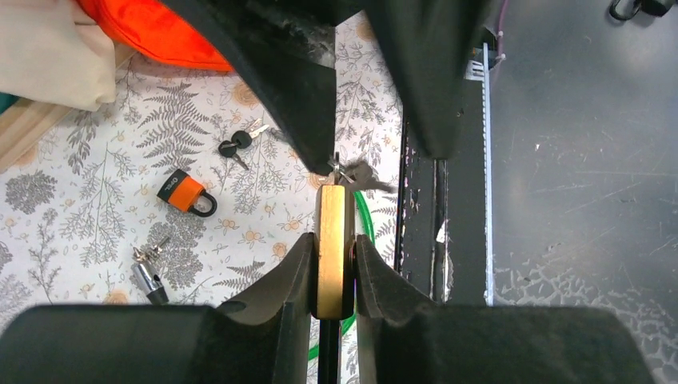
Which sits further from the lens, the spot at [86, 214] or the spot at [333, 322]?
the spot at [86, 214]

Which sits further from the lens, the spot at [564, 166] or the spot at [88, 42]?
the spot at [564, 166]

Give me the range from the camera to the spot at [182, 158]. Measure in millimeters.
479 millimetres

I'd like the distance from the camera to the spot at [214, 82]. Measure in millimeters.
511 millimetres

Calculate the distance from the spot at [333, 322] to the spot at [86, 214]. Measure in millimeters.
475 millimetres

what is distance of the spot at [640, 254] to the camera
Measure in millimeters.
495 millimetres

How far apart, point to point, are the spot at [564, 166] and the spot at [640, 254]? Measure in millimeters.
163 millimetres

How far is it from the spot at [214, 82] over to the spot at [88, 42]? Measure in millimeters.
155 millimetres

